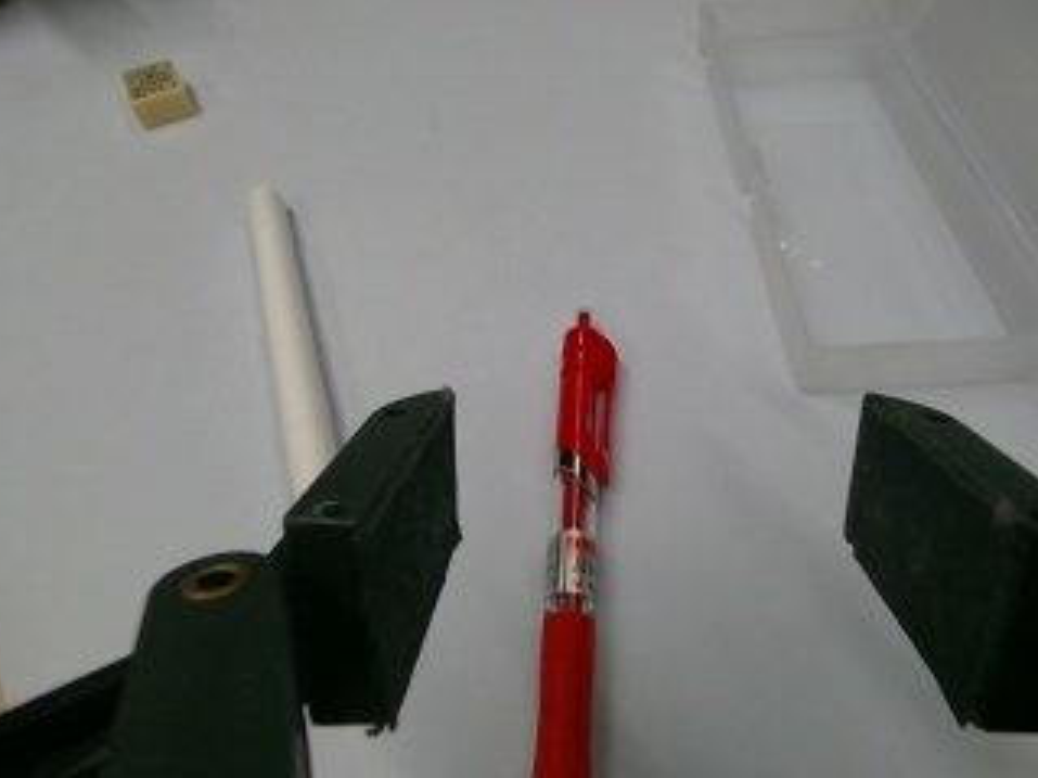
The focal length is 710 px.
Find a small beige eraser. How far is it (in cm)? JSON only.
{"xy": [161, 96], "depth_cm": 30.6}
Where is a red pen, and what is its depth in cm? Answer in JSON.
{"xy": [587, 349], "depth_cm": 20.4}
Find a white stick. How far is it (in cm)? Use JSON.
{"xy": [304, 415], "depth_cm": 19.6}
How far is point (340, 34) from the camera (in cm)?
35.9
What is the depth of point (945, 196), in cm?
25.3
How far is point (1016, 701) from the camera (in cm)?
7.2
